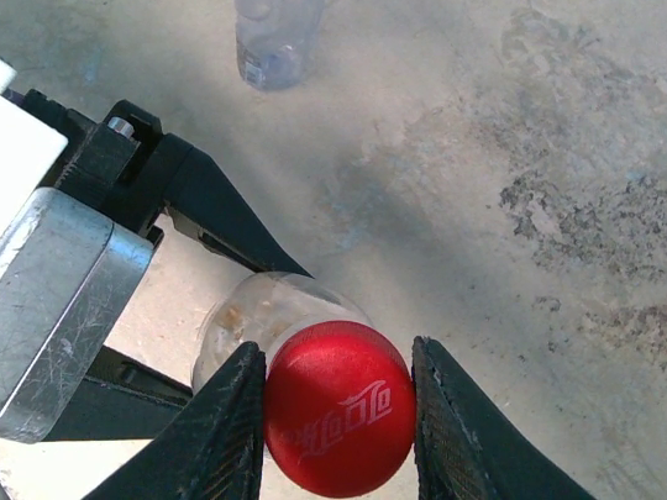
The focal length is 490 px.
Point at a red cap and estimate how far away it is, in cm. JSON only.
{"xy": [339, 394], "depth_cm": 8.7}
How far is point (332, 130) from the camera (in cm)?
37.2
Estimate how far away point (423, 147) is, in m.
0.382
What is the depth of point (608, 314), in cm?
37.4
